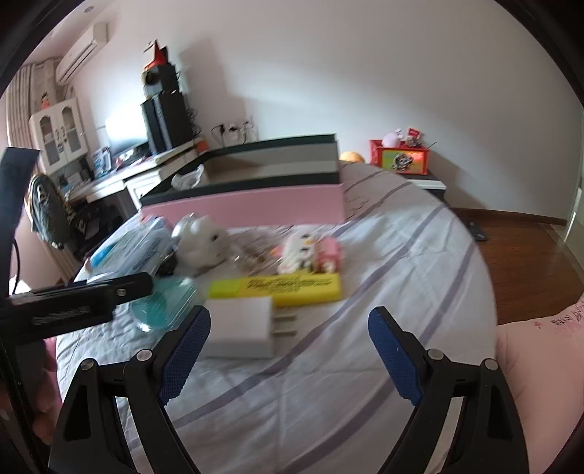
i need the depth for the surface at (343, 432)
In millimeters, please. The surface at (343, 432) sits about 83 mm away.
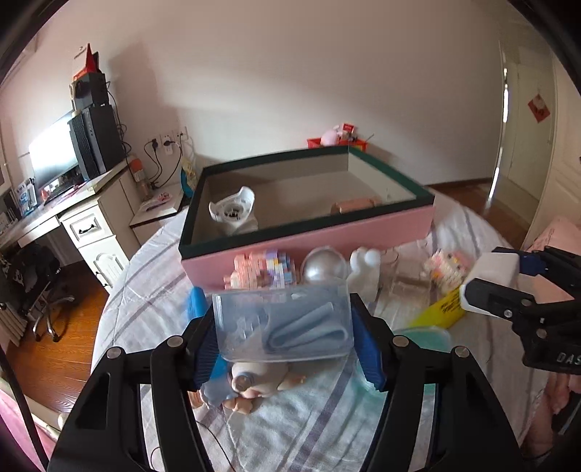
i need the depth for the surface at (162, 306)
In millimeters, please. The surface at (162, 306) sits about 195 mm away.
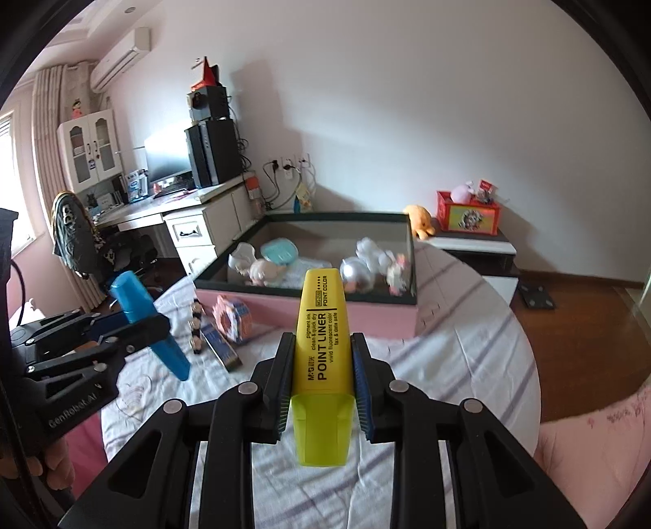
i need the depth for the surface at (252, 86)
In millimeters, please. The surface at (252, 86) sits about 1129 mm away.
